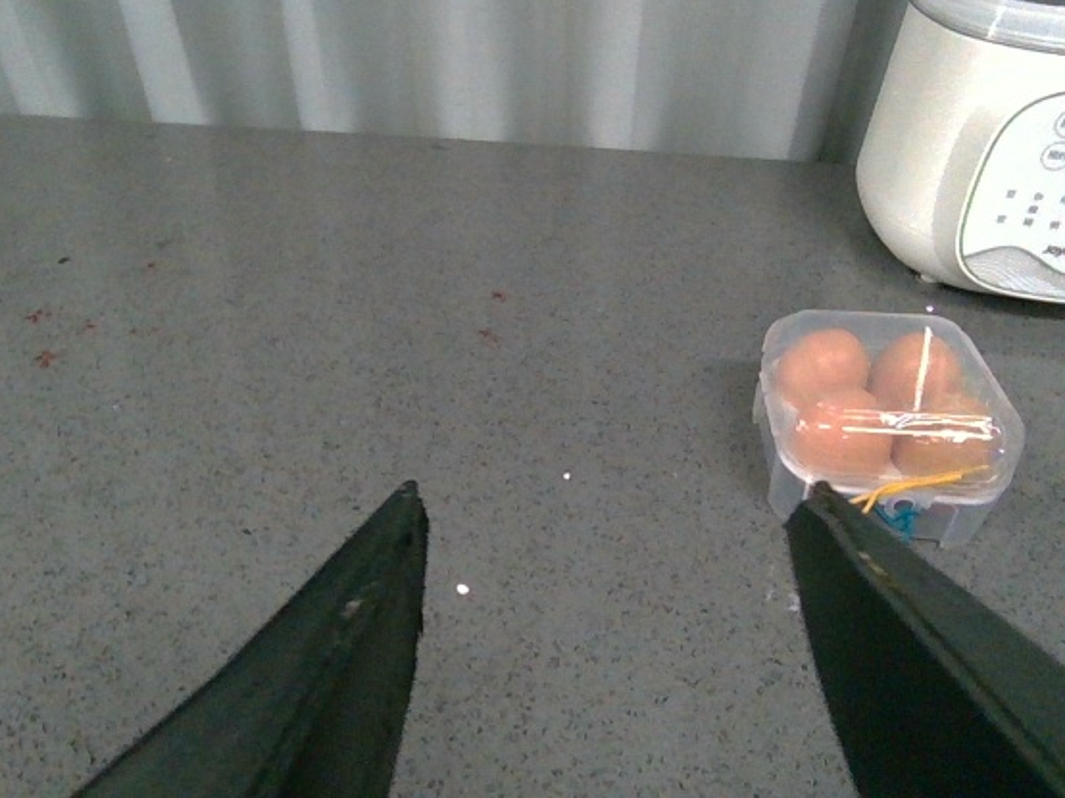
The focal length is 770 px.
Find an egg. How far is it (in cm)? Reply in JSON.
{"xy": [829, 360], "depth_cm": 35.4}
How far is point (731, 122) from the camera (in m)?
0.722
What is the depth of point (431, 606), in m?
0.308
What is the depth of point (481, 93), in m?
0.729
